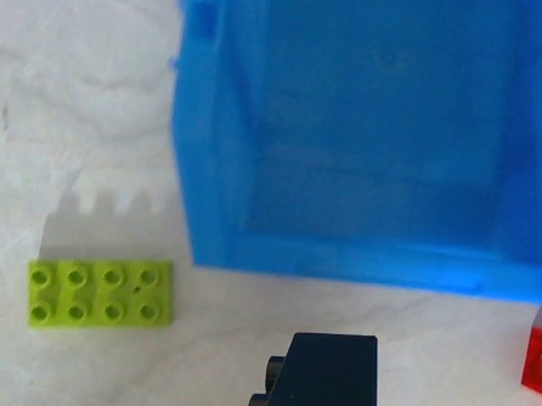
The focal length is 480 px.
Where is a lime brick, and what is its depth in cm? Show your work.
Pixel: (99, 292)
Edges: (27, 294), (171, 294)
Span in the image = 171 - 27 = 144 px
Actual span ~ 6.5 cm
Distance from the camera = focal length * actual span / span in the image = 480 * 6.5 / 144 = 21.7 cm
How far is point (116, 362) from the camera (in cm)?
23.0
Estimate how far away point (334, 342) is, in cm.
10.8
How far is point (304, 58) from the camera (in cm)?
23.5
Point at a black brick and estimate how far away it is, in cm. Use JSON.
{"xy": [325, 385], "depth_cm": 8.8}
